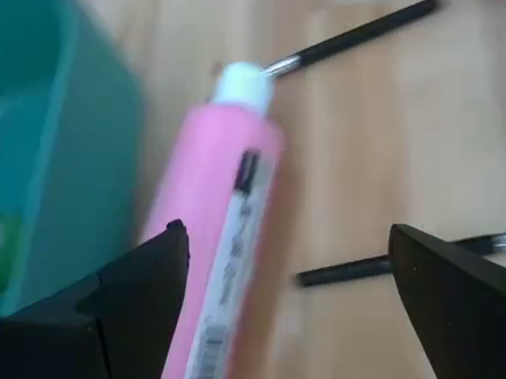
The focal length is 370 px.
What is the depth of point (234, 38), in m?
0.232
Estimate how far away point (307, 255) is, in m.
0.170
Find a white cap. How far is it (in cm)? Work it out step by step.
Position in the image: (245, 86)
Edges: (219, 79), (272, 93)
Size in the image = √((272 − 219)² + (93 − 79)²) = 55 px
Actual size ≈ 2.7 cm
Depth = focal length × actual size ÷ size in the image = 370 × 2.7 ÷ 55 = 18.2 cm
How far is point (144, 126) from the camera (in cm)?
23.1
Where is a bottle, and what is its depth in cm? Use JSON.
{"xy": [215, 188], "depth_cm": 15.2}
